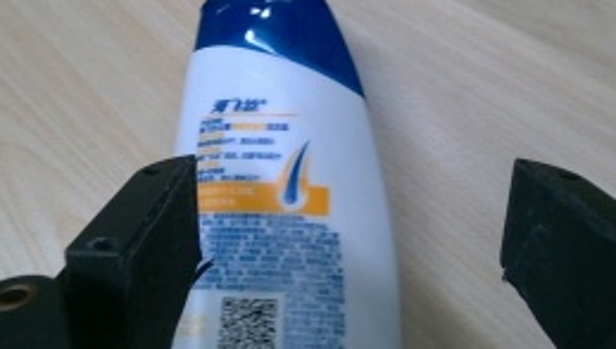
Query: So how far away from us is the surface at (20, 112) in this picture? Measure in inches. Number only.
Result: 7
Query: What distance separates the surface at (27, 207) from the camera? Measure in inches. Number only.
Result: 7
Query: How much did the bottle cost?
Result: Can't tell from the photo
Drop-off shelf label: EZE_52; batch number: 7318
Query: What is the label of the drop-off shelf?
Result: EZE_52
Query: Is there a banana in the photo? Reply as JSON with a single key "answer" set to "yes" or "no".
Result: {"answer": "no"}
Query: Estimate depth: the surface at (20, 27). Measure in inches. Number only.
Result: 8
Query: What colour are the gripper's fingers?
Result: Black
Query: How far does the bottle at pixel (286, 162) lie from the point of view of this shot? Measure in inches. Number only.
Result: 5
